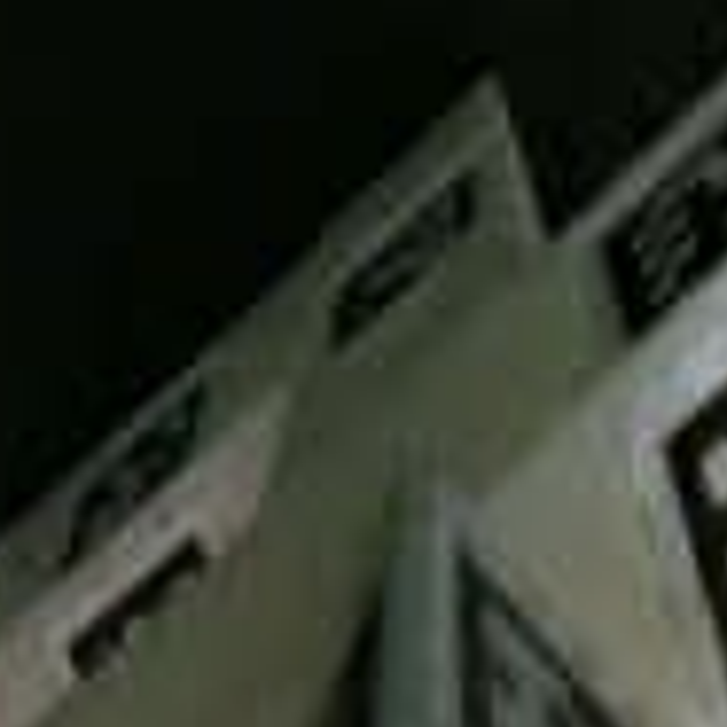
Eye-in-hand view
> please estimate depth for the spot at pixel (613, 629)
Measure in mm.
95
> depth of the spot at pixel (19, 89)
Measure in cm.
19.5
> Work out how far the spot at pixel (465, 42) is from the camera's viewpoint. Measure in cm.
19.0
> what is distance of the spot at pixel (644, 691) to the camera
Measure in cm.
9.6
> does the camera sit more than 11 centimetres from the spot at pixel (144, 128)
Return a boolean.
true
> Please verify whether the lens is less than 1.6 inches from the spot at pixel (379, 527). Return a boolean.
false
